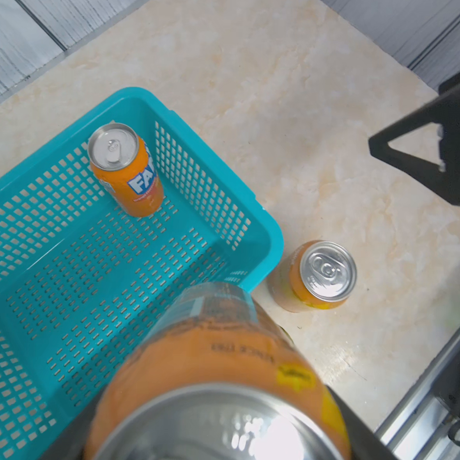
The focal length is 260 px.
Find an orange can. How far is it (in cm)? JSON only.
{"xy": [122, 166], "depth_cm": 26.8}
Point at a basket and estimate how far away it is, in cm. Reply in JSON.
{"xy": [13, 309], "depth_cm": 34.7}
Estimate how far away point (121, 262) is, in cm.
36.0
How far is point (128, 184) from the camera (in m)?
0.285
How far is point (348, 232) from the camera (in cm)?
37.2
